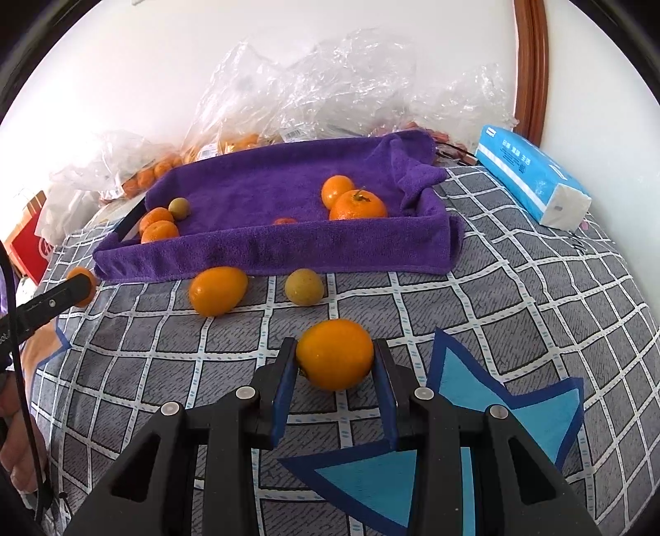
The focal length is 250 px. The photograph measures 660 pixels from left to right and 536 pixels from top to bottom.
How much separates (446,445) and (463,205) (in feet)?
0.78

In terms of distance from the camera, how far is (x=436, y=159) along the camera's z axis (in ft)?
0.99

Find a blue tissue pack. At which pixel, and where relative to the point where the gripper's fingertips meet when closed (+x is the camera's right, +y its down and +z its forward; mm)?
(532, 182), offset (206, -141, 62)

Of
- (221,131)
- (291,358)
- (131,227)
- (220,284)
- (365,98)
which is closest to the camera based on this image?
(291,358)

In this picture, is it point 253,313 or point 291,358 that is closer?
point 291,358

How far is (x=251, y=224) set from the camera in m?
0.22

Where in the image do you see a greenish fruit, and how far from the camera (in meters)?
[304, 287], 0.150 meters

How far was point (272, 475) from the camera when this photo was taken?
85mm

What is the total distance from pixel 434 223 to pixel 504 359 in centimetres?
9.6

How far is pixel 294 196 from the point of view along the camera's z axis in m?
0.25

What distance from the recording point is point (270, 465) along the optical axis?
0.290 feet

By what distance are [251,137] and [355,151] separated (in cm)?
19.5

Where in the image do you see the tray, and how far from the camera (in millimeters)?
(289, 252), 166 millimeters

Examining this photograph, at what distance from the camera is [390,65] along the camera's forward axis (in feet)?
0.74

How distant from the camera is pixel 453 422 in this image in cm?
6.1

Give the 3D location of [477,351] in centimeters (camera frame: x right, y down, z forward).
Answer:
(8.0, 4.0, 12.3)

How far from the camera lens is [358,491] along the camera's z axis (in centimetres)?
7.9

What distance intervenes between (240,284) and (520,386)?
0.18 m

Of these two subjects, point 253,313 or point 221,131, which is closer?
point 253,313

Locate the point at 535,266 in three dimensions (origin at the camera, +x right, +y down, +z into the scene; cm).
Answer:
(15.7, -1.1, 15.4)
